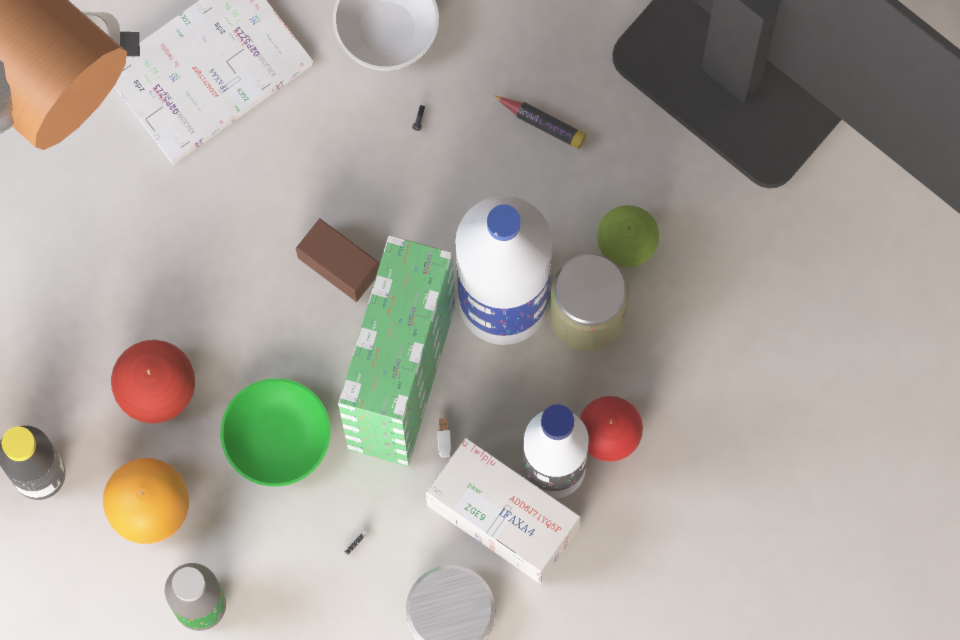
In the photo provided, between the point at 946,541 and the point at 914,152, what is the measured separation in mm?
380

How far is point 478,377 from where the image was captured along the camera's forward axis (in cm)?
354.3

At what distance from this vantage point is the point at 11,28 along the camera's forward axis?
9.520ft

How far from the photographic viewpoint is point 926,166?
3.437 m

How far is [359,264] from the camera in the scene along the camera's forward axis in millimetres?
3524

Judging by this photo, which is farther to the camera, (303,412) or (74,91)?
(303,412)

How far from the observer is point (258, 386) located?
11.548 ft

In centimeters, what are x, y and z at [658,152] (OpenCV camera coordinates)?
(17.6, -16.5, 359.3)

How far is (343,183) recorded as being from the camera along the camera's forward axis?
3588 mm

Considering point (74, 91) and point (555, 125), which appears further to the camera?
point (555, 125)

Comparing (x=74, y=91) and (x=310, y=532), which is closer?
(x=74, y=91)

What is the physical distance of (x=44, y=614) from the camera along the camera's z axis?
11.464ft

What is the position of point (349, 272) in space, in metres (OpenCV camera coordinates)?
(-0.126, -0.046, 3.522)

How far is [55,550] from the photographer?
350.8 cm

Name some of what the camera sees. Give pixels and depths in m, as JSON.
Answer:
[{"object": "plug", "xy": [444, 439], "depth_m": 3.517}, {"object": "can", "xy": [450, 605], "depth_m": 3.458}]

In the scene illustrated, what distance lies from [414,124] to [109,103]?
303mm

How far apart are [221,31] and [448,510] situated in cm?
54.0

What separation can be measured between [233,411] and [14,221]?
0.963ft
